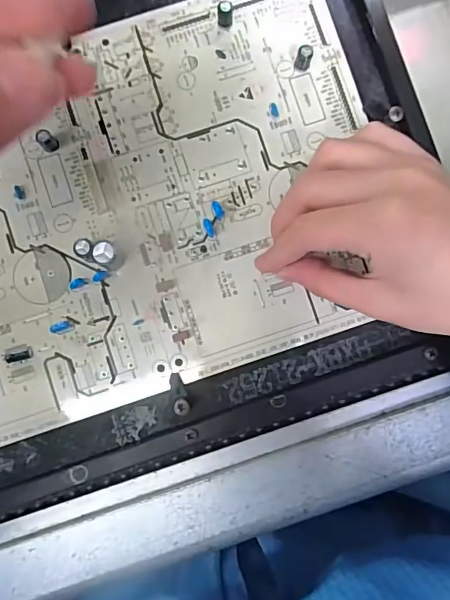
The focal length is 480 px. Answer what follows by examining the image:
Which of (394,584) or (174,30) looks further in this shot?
(174,30)

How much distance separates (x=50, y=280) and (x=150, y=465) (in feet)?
0.366

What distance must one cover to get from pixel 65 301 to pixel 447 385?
20.4 cm

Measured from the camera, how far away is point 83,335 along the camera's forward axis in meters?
0.251

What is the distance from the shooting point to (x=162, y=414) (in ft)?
0.818

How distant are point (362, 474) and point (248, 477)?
57 millimetres

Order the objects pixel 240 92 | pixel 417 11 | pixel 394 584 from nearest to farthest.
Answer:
pixel 394 584 < pixel 240 92 < pixel 417 11

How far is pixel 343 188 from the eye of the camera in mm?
203

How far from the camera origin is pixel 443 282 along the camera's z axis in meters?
0.185

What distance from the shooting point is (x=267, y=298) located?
0.254 metres

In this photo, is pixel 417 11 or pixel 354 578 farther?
pixel 417 11

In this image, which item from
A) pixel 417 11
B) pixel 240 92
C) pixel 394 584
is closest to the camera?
pixel 394 584

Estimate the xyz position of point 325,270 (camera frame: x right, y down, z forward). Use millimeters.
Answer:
(48, -14, 227)

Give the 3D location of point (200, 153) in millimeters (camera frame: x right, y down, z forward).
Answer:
(-13, -79, 259)

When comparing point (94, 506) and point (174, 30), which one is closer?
point (94, 506)

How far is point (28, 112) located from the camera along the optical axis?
0.393 ft

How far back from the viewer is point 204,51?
263 mm

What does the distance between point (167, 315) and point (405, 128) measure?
16.0 cm

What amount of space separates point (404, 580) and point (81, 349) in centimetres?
19.7

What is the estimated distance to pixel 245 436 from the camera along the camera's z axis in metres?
0.253

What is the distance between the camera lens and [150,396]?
0.249m

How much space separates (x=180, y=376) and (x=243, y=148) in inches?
5.01

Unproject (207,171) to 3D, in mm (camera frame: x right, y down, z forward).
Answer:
(-9, -70, 259)
